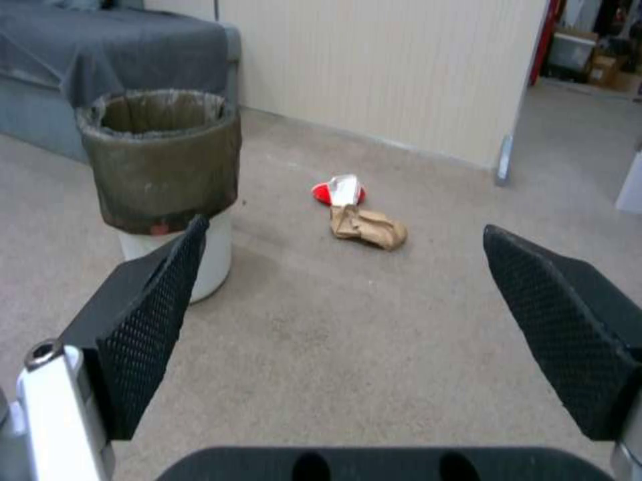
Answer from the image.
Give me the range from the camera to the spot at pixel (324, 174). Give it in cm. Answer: 114 centimeters
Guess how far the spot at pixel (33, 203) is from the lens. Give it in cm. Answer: 85 centimeters
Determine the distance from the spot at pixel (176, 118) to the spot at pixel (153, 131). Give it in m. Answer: 0.05 meters
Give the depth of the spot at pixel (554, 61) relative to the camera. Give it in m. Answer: 3.47 meters
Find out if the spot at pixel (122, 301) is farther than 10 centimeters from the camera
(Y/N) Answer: N
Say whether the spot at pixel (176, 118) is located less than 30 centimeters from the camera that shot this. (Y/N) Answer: N
